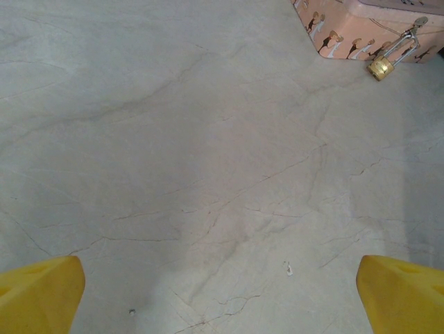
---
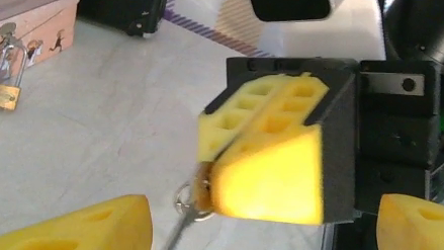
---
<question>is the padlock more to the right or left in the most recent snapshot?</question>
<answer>left</answer>
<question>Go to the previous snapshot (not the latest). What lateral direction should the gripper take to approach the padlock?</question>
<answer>right</answer>
